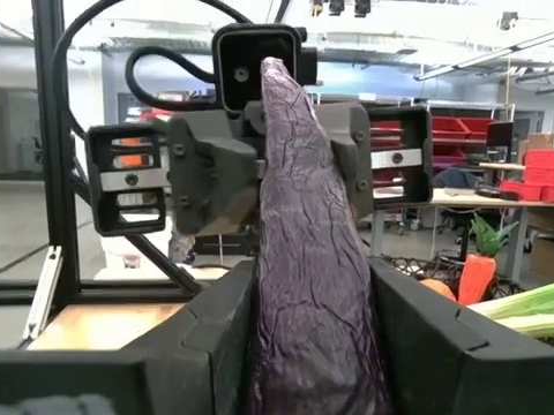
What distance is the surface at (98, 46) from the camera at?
445 cm
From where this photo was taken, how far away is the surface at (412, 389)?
7 cm
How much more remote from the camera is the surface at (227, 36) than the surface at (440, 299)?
13 cm
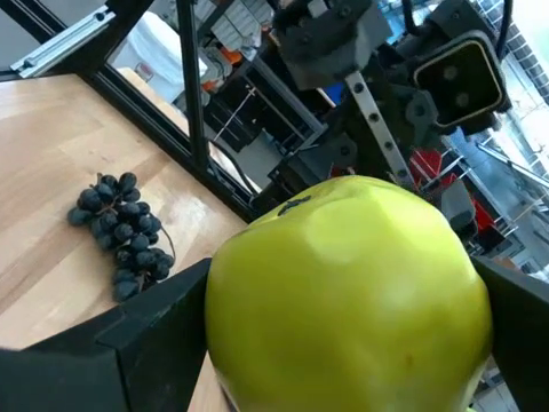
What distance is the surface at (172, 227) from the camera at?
48 cm
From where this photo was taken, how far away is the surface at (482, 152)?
454 cm
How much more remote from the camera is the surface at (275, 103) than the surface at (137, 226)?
334 cm
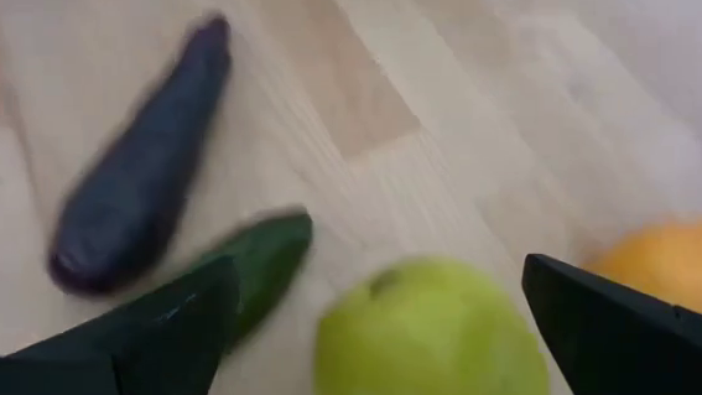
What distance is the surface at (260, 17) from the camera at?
24 cm
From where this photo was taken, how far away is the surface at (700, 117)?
24 cm
